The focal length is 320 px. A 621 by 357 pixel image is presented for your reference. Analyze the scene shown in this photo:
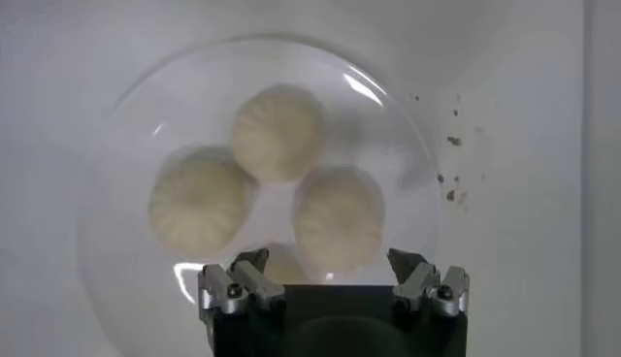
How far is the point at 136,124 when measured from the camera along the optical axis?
0.886ft

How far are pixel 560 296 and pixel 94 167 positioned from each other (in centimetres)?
46.2

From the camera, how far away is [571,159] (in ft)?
1.096

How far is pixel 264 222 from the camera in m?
0.296

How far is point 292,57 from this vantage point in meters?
0.289

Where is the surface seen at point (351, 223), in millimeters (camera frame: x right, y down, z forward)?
(34, 40, 289)

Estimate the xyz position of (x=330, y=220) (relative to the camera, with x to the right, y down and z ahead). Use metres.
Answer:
(0.015, 0.037, 0.286)

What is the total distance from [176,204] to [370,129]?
186 millimetres

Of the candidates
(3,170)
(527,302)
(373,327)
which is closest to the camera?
(373,327)

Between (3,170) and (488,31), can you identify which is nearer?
(3,170)

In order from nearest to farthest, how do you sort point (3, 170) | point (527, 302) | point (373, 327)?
point (373, 327)
point (3, 170)
point (527, 302)

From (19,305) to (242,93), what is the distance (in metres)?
0.263

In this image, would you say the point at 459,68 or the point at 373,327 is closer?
the point at 373,327

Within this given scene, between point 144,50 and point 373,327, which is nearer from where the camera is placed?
point 373,327

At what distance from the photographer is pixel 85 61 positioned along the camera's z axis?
286 millimetres

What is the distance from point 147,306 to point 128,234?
0.213ft

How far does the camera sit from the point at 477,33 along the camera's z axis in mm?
329

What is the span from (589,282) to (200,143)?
41.8 cm

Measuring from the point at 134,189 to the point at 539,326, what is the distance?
0.415 meters

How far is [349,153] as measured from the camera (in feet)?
1.002

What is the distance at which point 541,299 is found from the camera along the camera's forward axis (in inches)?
12.74

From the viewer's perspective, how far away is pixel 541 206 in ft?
1.079

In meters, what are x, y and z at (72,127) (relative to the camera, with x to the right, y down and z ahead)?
(-0.217, -0.047, 0.282)
